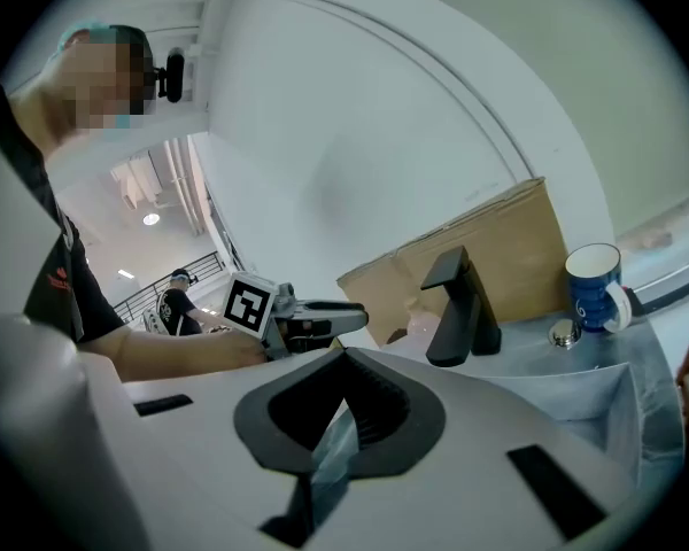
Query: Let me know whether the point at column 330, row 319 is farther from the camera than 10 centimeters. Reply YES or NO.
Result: YES
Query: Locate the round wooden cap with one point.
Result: There isn't a round wooden cap in this view.
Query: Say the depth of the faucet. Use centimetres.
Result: It's about 18.6 centimeters away.
